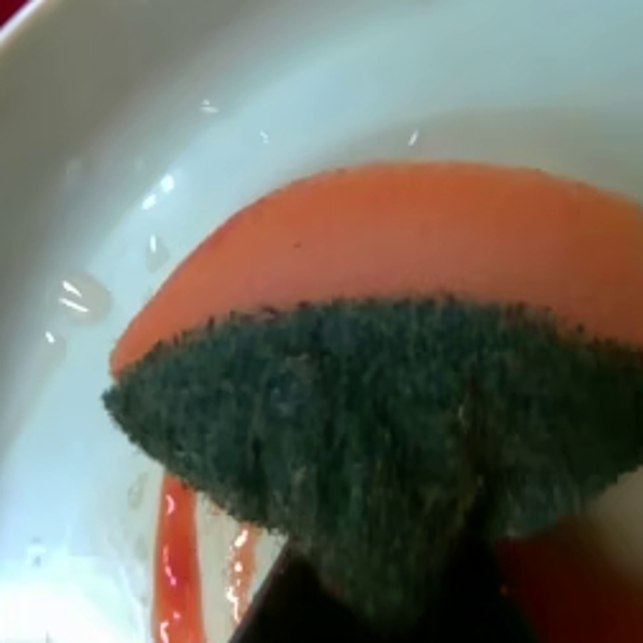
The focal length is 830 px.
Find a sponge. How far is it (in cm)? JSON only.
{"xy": [389, 363], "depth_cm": 6.9}
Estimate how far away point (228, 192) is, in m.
0.094
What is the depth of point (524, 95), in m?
0.094
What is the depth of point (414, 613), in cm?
7.1
